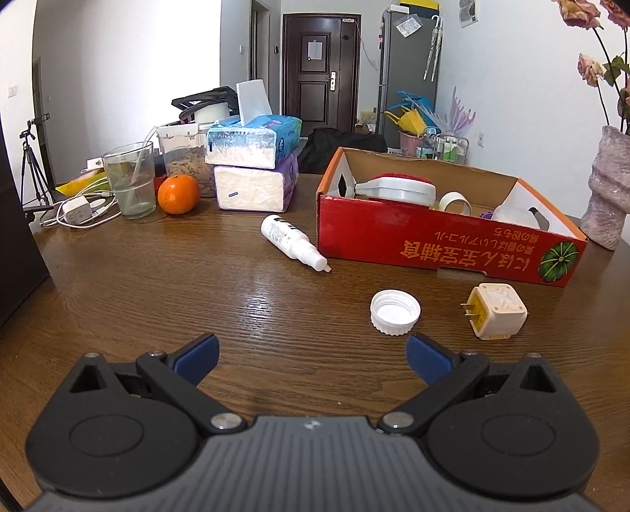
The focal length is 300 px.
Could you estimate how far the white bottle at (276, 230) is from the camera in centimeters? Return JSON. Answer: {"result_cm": 31.7}
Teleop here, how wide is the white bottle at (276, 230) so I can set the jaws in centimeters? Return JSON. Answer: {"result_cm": 2.9}
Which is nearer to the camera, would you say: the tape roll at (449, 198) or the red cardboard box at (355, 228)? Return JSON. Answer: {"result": "red cardboard box"}
